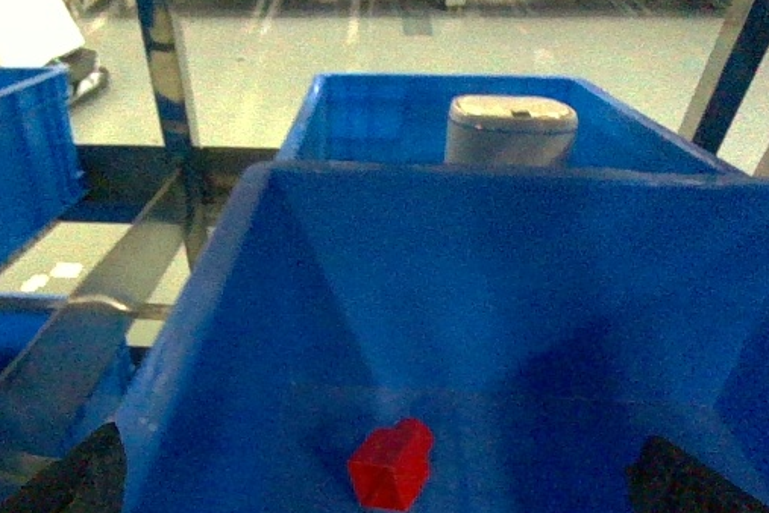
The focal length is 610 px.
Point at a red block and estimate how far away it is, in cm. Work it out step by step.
Position in the image: (389, 465)
Edges: (382, 509), (393, 428)
Size in pixels = √((393 − 382)² + (509 − 428)²) = 82 px
Actual size ≈ 4.9 cm
Depth = focal length × actual size ÷ size in pixels = 610 × 4.9 ÷ 82 = 36.5 cm
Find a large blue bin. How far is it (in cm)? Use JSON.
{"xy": [381, 119], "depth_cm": 76.1}
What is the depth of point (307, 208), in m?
0.379
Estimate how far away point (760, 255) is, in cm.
37.4
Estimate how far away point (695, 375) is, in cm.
42.3
